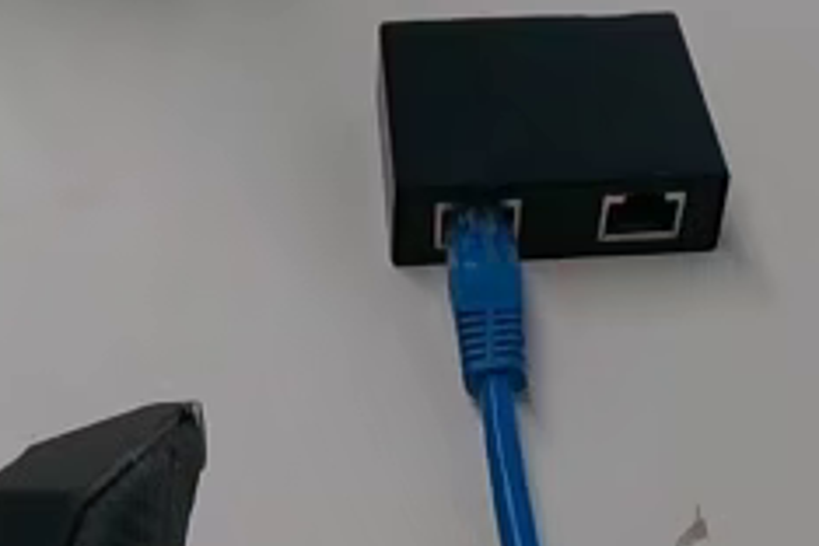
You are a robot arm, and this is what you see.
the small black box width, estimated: 55 mm
